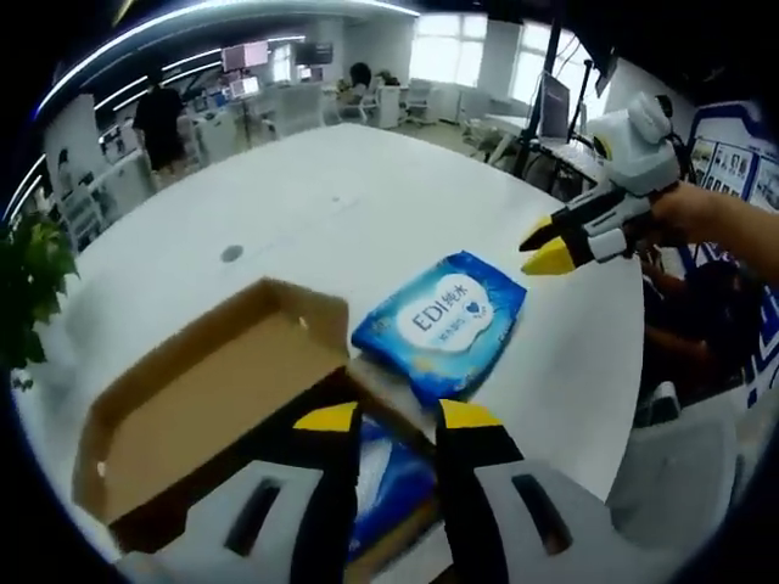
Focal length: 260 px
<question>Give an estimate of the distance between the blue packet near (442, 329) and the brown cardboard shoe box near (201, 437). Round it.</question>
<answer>22 cm.</answer>
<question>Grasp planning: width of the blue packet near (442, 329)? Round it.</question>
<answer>12 cm.</answer>
